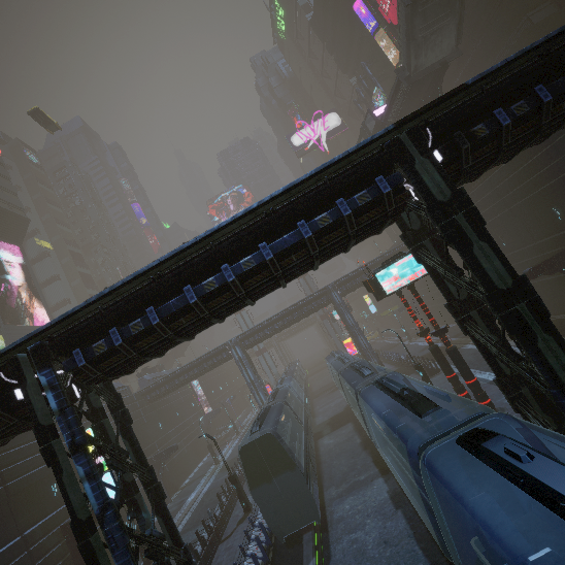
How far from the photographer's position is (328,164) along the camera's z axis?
9.62m

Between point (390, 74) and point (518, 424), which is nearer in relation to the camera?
point (518, 424)

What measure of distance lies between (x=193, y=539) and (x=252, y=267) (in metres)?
21.3

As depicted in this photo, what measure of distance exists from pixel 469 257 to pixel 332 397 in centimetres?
4009

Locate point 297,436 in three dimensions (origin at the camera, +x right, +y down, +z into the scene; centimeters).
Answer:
(95, 1027, 2156)

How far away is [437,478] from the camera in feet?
23.1

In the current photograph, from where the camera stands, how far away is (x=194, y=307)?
10.0 m

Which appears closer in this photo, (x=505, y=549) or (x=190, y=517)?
(x=505, y=549)

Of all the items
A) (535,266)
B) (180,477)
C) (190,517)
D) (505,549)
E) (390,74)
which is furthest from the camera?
(390,74)

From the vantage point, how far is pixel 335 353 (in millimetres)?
34180

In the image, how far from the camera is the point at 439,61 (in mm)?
30396

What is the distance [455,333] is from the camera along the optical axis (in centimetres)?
3953

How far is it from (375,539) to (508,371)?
9.44m

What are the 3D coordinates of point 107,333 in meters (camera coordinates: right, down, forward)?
(-5.67, 1.66, 10.34)

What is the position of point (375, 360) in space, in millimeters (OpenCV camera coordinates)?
(10623, 9015, 38093)

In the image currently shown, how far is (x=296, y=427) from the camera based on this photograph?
23817 millimetres

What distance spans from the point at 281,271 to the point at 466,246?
5.39 meters

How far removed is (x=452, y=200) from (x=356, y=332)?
98.9ft

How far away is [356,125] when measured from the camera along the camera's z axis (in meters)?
77.0

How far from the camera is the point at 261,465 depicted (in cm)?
1621

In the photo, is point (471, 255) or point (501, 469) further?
point (471, 255)

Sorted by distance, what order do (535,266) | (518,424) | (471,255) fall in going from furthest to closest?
(535,266) > (518,424) > (471,255)

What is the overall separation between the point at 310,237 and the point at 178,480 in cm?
3889
